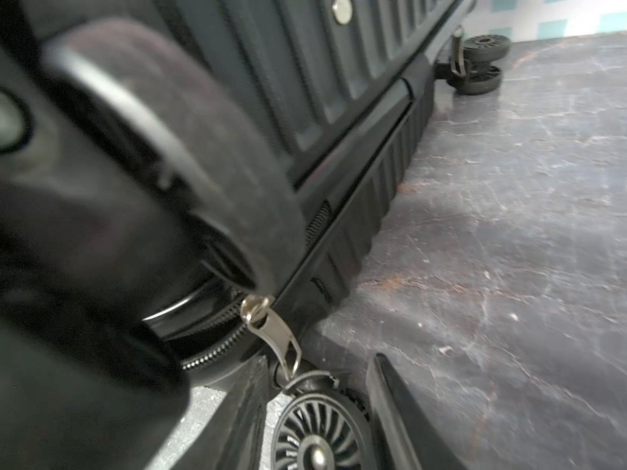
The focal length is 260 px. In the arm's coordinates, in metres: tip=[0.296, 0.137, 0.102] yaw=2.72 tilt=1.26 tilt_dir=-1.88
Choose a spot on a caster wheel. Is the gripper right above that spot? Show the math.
Caster wheel: pixel (486, 47)
Spot straight below the gripper: (350, 410)
Gap right in the picture ≈ 0.185 m
Gap up in the picture ≈ 0.312 m
Picture right, in the arm's axes = (cos(yaw), sin(yaw)) = (cos(2.72), sin(2.72)) = (-0.912, 0.409)
Picture up, in the arm's axes = (-sin(yaw), cos(yaw)) = (-0.409, -0.912)
Move = gap right × picture right + gap up × picture up = 0.185 × (-0.912, 0.409) + 0.312 × (-0.409, -0.912) = (-0.296, -0.209) m
Goal = tip + move = (0.296, 0.137) + (-0.296, -0.209) = (0.000, -0.072) m
Distance to move = √((-0.296)² + (-0.209)²) = 0.362 m
Lined up (within 0.02 m)? 0.362 ≥ 0.02, so no
